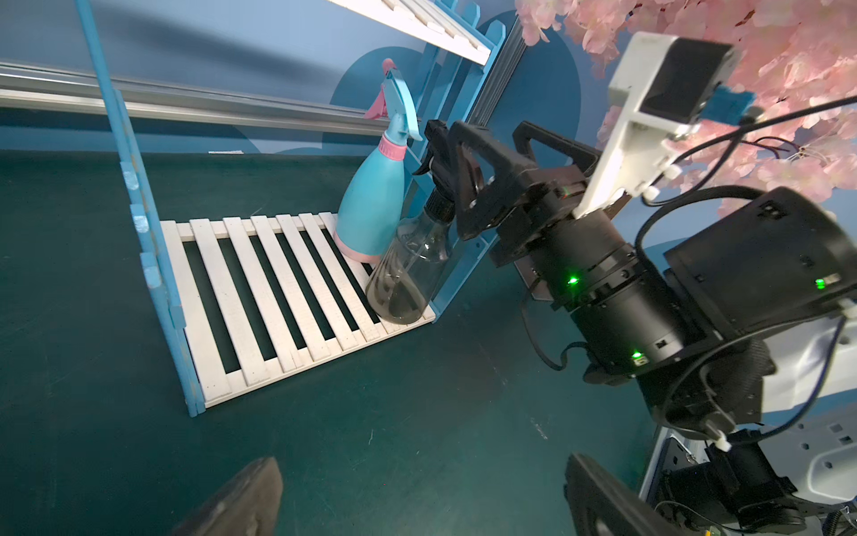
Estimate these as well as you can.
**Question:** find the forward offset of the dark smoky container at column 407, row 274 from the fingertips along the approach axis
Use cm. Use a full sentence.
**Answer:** Only counting the approach direction, the dark smoky container at column 407, row 274 is forward of the fingertip plane by 23.3 cm.

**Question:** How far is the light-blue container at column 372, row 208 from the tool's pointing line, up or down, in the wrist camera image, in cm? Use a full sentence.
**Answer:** In gripper coordinates, the vertical delta from the gripper's pointing axis to the light-blue container at column 372, row 208 is 0.5 cm up.

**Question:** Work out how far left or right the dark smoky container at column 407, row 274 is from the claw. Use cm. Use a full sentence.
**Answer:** With respect to the gripper tips, the lateral displacement of the dark smoky container at column 407, row 274 is 1.7 cm left.

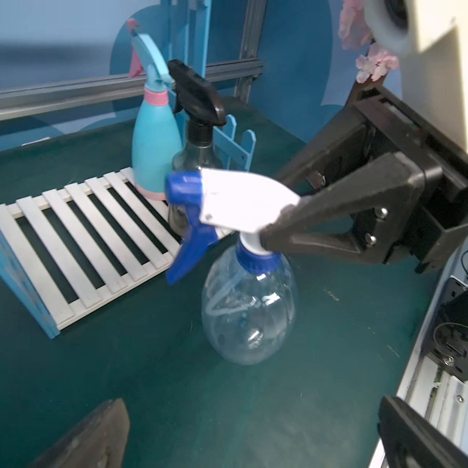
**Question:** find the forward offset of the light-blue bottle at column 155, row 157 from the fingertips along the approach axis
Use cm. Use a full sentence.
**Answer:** Only counting the approach direction, the light-blue bottle at column 155, row 157 is forward of the fingertip plane by 33.9 cm.

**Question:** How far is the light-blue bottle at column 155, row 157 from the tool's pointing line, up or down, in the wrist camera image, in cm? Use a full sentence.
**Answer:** In gripper coordinates, the vertical delta from the gripper's pointing axis to the light-blue bottle at column 155, row 157 is 3.0 cm up.

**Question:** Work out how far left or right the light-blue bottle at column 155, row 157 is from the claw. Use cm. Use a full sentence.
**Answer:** With respect to the gripper tips, the lateral displacement of the light-blue bottle at column 155, row 157 is 14.4 cm left.

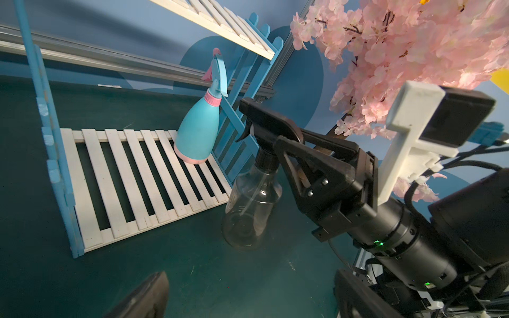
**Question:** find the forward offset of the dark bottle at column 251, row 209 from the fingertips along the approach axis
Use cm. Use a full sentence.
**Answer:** Only counting the approach direction, the dark bottle at column 251, row 209 is forward of the fingertip plane by 14.1 cm.

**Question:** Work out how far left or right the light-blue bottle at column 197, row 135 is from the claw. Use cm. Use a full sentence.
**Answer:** With respect to the gripper tips, the lateral displacement of the light-blue bottle at column 197, row 135 is 10.8 cm left.

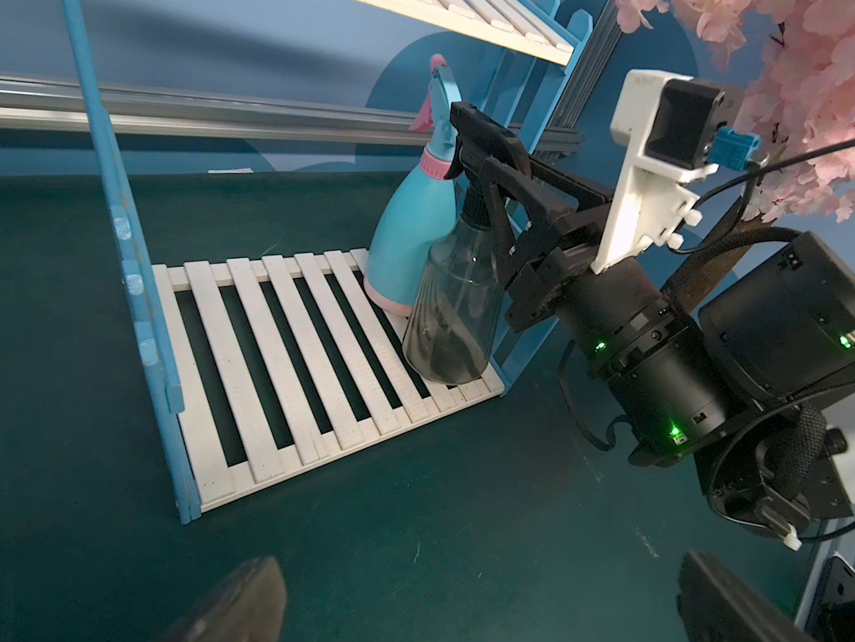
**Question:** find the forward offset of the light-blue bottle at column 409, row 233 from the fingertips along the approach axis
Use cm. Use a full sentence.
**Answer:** Only counting the approach direction, the light-blue bottle at column 409, row 233 is forward of the fingertip plane by 30.2 cm.

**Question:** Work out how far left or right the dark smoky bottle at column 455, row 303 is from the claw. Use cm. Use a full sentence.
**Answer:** With respect to the gripper tips, the lateral displacement of the dark smoky bottle at column 455, row 303 is 2.1 cm left.

